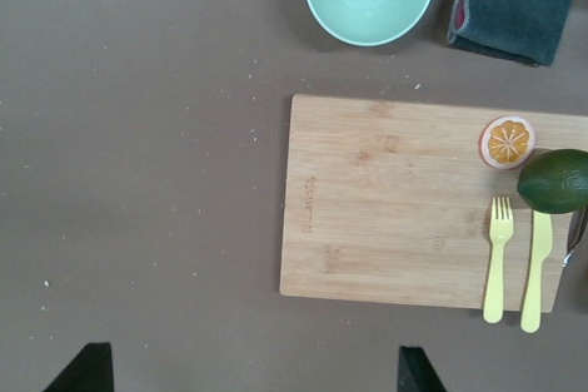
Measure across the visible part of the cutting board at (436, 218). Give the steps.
Actual size ≈ 23.7 cm
Edge pixels: (430, 305), (445, 105)
Apparent size = √((445 - 430)² + (305 - 105)²) = 201 px
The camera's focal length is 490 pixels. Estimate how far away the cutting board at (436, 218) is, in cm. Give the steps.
Depth = focal length · actual size / apparent size = 490 · 23.7 / 201 = 57.8 cm
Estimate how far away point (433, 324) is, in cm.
60.1
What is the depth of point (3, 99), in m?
0.53
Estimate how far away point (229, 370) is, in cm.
63.0
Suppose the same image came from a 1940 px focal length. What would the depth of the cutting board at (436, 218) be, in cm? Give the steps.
Depth = focal length · actual size / apparent size = 1940 · 23.7 / 201 = 228.7 cm
